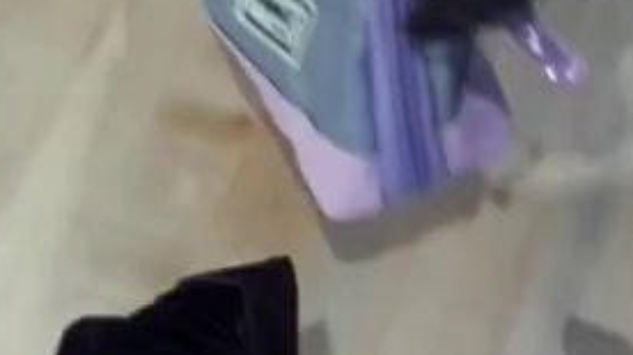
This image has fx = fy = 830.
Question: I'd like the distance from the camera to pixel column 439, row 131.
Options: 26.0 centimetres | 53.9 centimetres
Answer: 26.0 centimetres

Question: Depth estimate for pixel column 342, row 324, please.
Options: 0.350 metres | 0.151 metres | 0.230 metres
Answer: 0.350 metres

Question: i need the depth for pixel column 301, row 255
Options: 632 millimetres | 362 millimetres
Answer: 362 millimetres

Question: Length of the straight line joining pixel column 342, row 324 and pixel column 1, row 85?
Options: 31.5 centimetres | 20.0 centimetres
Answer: 20.0 centimetres

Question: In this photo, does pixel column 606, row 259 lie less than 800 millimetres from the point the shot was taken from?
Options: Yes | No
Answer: Yes

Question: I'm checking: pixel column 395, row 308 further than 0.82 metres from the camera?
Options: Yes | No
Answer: No

